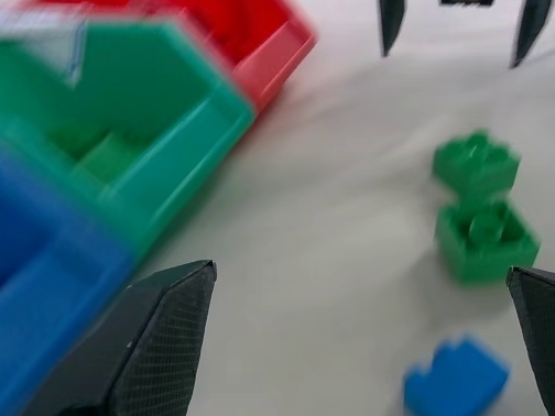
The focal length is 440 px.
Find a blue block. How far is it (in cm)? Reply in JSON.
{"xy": [456, 387], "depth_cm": 14.2}
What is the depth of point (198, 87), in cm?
25.0
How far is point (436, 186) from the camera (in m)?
0.239
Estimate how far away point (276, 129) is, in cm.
29.8
